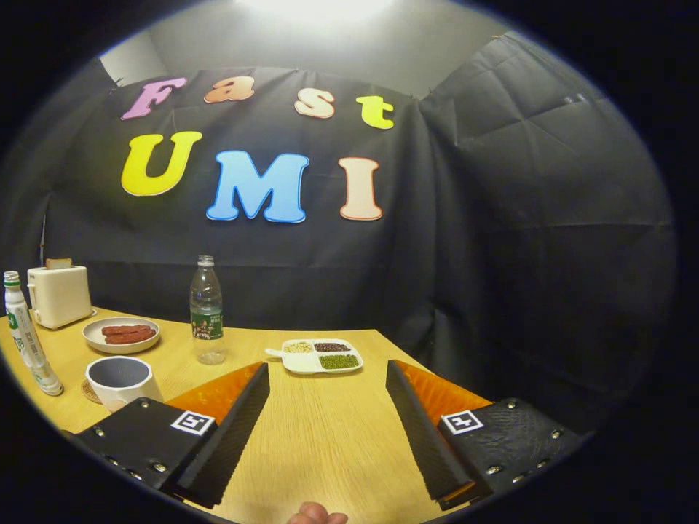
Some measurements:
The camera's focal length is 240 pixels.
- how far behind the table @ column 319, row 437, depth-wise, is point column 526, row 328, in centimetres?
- Point column 526, row 328 is farther by 32.7 cm.
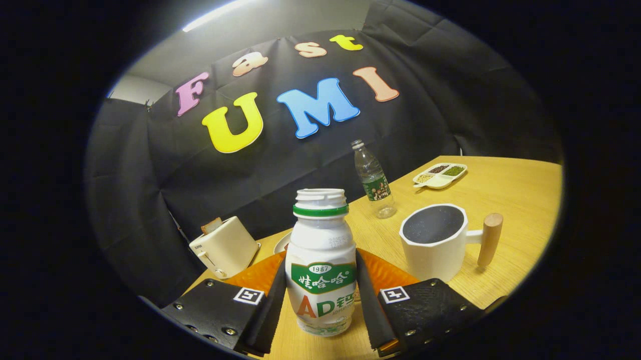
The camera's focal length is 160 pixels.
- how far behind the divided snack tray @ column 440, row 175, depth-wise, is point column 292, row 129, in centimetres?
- Point column 292, row 129 is farther by 26.0 cm.
